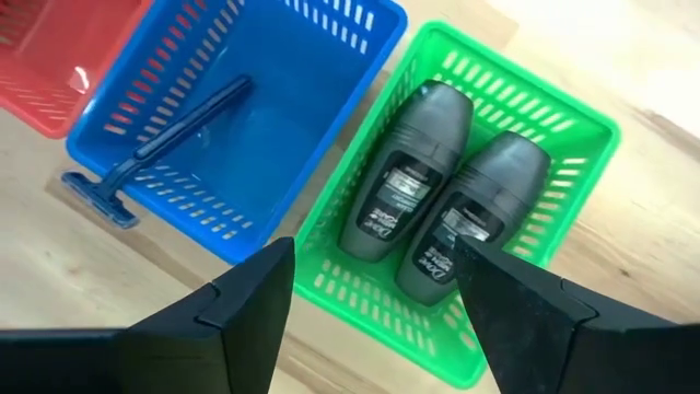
Q1. i need the depth for the green basket at (569, 142)
A: 371 mm
B: 713 mm
C: 193 mm
D: 100 mm
A1. C: 193 mm

Q2. Determine the left-right offset of the green basket at (569, 142) from the fingertips.
A: left 109 mm
B: right 109 mm
A2. B: right 109 mm

Q3. Up or down, going by the wrist camera, to point the end effector at the green basket at (569, 142)?
A: up
B: down
A3. A: up

